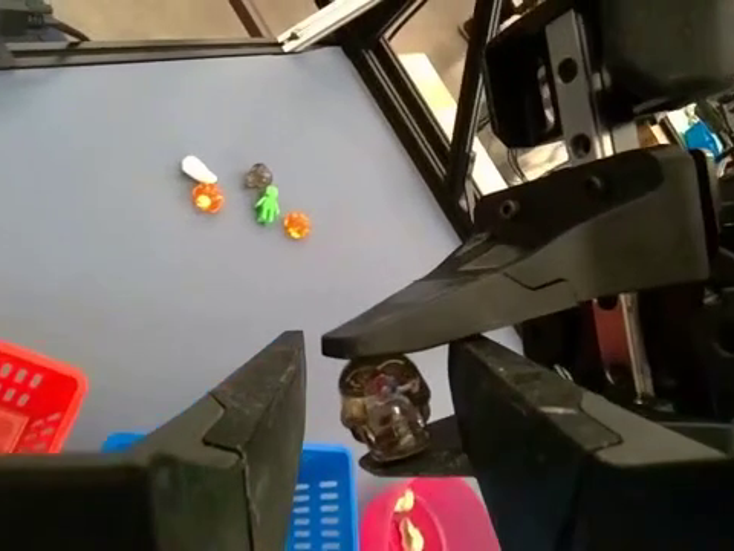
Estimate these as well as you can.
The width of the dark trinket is 0.018 meters.
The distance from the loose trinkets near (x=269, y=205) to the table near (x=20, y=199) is 0.183 meters.
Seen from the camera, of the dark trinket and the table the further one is the table.
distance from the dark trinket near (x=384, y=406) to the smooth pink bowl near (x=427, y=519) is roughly 0.352 meters
